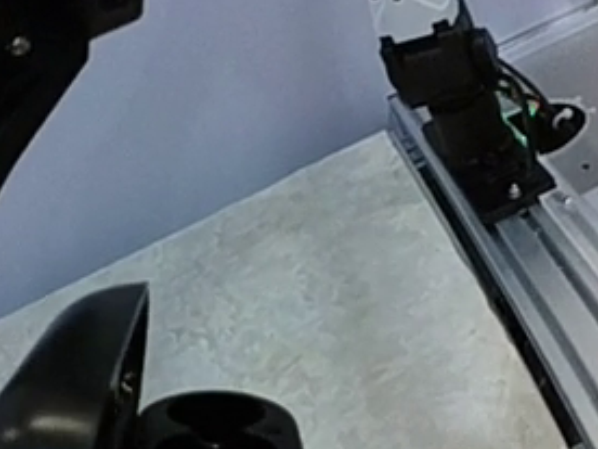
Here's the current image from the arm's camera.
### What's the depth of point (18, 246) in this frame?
Depth: 88.5 cm.

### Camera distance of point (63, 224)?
Roughly 87.4 cm.

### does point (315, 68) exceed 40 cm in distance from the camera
yes

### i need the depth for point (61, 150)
I'd say 83.6 cm.

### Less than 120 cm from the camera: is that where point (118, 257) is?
yes

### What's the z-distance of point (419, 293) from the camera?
55.4 cm.

